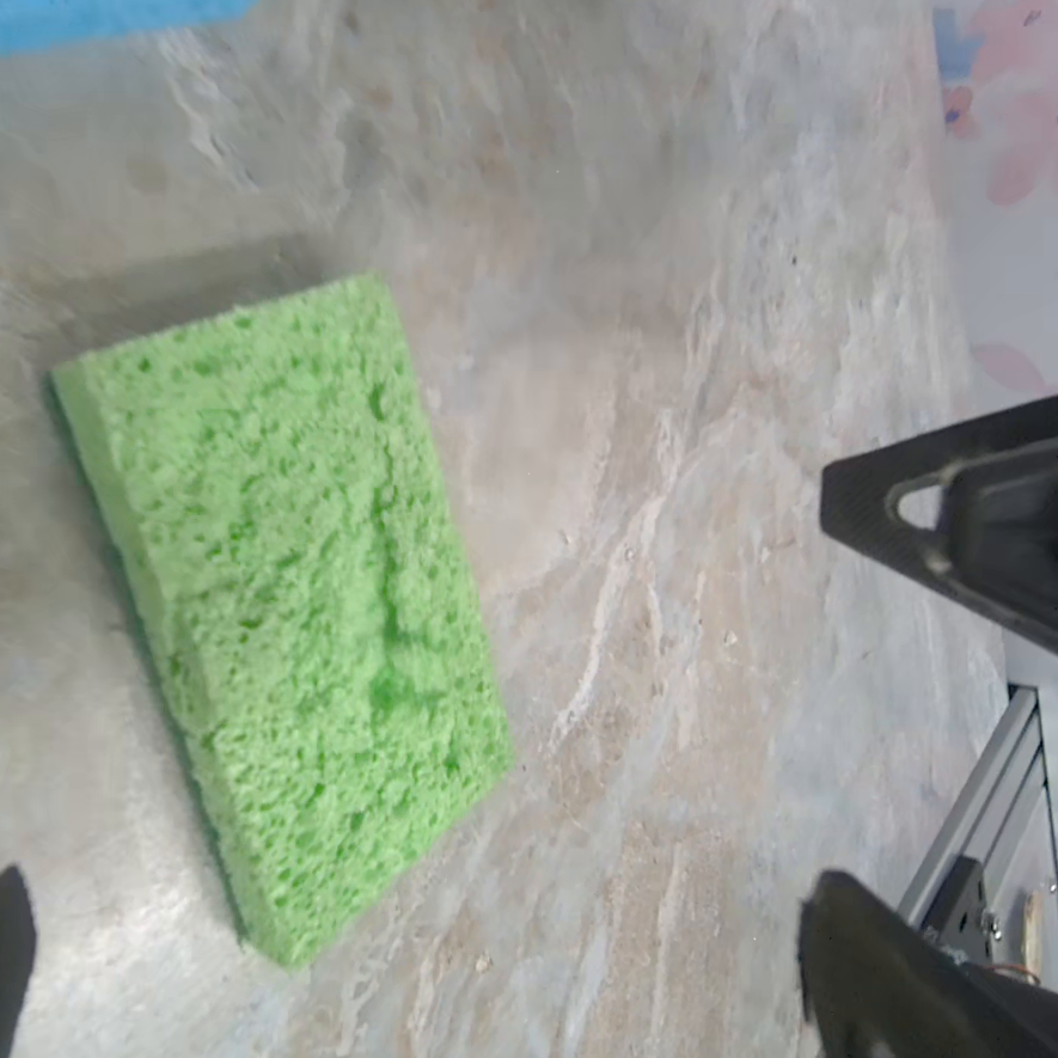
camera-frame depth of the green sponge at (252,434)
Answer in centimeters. 15.7 centimeters
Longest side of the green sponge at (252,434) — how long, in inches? 4.6 inches
